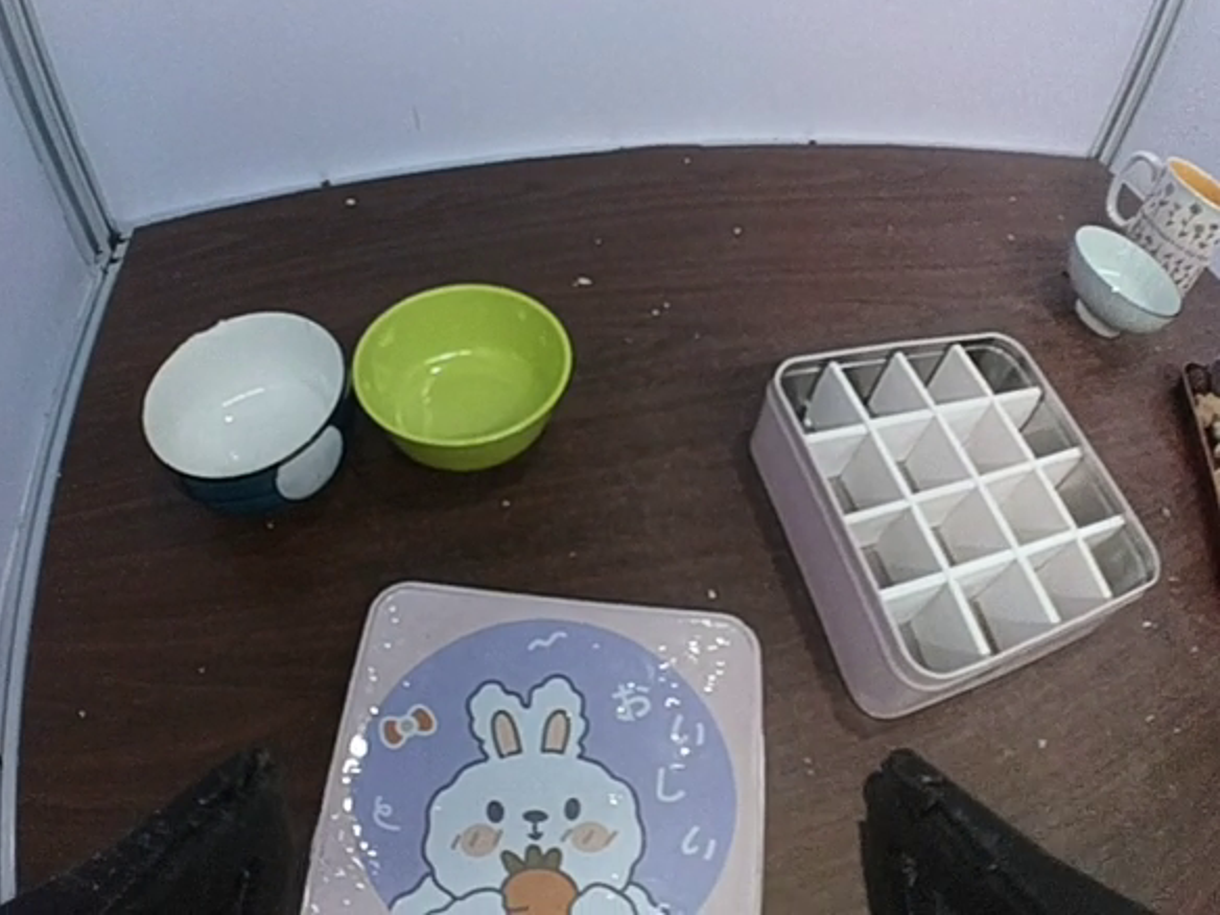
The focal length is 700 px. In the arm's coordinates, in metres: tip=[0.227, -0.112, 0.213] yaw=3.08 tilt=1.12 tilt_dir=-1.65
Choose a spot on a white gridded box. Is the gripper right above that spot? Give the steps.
White gridded box: at (966, 540)
Going straight down, the gripper lands at: (562, 880)
Offset right in the image ≈ 0.204 m
Offset up in the image ≈ 0.147 m
Image right, in the arm's axes = (cos(yaw), sin(yaw)) = (cos(3.08), sin(3.08)) = (-0.998, 0.062)
Image up, in the arm's axes = (-sin(yaw), cos(yaw)) = (-0.062, -0.998)
Move = offset right × image right + offset up × image up = 0.204 × (-0.998, 0.062) + 0.147 × (-0.062, -0.998) = (-0.213, -0.134) m
New position = tip + move = (0.227, -0.112) + (-0.213, -0.134) = (0.014, -0.246) m
Distance to move = √((-0.213)² + (-0.134)²) = 0.252 m
Lined up (within 0.02 m)? 0.252 ≥ 0.02, so no
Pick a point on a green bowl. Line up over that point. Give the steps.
Green bowl: at (460, 370)
Going straight down, the gripper lands at: (562, 880)
Offset right in the image ≈ -0.064 m
Offset up in the image ≈ 0.267 m
Image right, in the arm's axes = (cos(yaw), sin(yaw)) = (cos(3.08), sin(3.08)) = (-0.998, 0.062)
Image up, in the arm's axes = (-sin(yaw), cos(yaw)) = (-0.062, -0.998)
Move = offset right × image right + offset up × image up = -0.064 × (-0.998, 0.062) + 0.267 × (-0.062, -0.998) = (0.047, -0.270) m
New position = tip + move = (0.227, -0.112) + (0.047, -0.270) = (0.274, -0.382) m
Distance to move = √(0.047² + (-0.270)²) = 0.274 m
Already lined up (within 0.02 m)? 0.274 ≥ 0.02, so no
